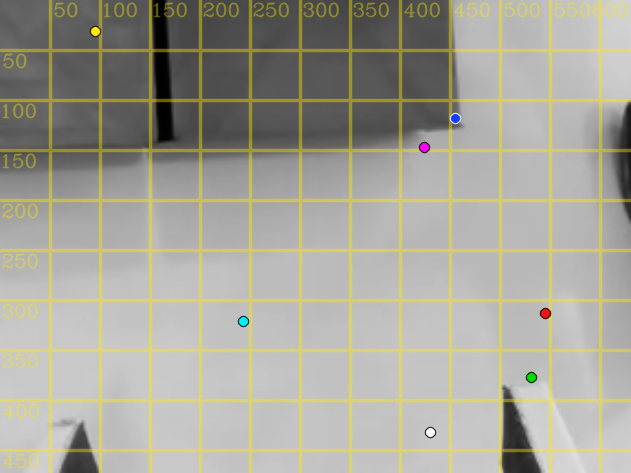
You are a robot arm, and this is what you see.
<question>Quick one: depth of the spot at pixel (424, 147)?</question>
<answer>The distance between the lens and the spot at pixel (424, 147) is 58.6 centimeters.</answer>
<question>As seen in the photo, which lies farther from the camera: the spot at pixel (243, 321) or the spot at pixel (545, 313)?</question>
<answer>Between the spot at pixel (243, 321) and the spot at pixel (545, 313), the object deeper in the scene is the spot at pixel (545, 313).</answer>
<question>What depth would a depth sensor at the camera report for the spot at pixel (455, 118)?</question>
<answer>Seen from the camera, the spot at pixel (455, 118) lies at a depth of 52.9 centimeters.</answer>
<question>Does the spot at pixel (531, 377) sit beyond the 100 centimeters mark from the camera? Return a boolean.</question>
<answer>false</answer>
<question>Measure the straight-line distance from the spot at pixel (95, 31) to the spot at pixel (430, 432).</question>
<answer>The direct distance between the spot at pixel (95, 31) and the spot at pixel (430, 432) works out to 36.3 centimeters.</answer>
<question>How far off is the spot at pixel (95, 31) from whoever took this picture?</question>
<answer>The spot at pixel (95, 31) is at a depth of 41.6 centimeters.</answer>
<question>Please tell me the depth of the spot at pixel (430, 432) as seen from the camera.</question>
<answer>The spot at pixel (430, 432) has a depth from the camera of 53.6 centimeters.</answer>
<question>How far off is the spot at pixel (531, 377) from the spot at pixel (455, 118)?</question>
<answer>The distance separating the spot at pixel (455, 118) and the spot at pixel (531, 377) is roughly 21.9 centimeters.</answer>
